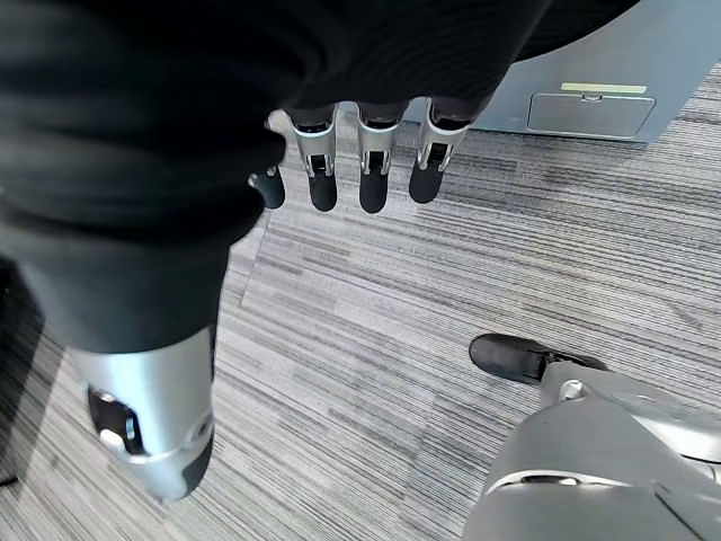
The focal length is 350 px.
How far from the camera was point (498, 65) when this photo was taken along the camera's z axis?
0.082 metres

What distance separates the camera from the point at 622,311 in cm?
49.7

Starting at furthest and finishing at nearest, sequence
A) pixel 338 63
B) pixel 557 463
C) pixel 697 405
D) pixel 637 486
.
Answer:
pixel 697 405
pixel 557 463
pixel 637 486
pixel 338 63

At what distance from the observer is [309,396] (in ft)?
2.163

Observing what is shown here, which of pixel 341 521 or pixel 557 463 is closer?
pixel 557 463

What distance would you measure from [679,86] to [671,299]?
0.265 metres

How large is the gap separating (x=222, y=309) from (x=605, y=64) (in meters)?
0.730

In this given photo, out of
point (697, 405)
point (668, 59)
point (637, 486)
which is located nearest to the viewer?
point (637, 486)

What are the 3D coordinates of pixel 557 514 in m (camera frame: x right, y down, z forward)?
(0.074, 0.079, 0.124)

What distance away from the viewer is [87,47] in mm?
38

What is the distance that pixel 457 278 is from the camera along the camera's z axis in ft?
1.917

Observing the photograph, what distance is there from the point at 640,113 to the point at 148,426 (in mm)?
618

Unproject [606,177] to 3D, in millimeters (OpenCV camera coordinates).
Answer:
(384, -163, 522)

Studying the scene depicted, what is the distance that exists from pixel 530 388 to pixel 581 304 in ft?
0.467

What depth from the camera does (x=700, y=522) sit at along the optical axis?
0.110 meters

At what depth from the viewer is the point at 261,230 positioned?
752 mm

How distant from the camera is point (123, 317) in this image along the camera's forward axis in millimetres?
57

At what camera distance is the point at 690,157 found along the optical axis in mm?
487

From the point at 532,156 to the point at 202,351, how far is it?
2.065ft

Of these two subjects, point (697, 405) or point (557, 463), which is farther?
point (697, 405)

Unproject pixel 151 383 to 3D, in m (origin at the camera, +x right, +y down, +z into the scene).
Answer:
(-0.035, 0.017, 0.065)

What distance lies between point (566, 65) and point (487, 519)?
48.2 cm

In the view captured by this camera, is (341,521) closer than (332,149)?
No
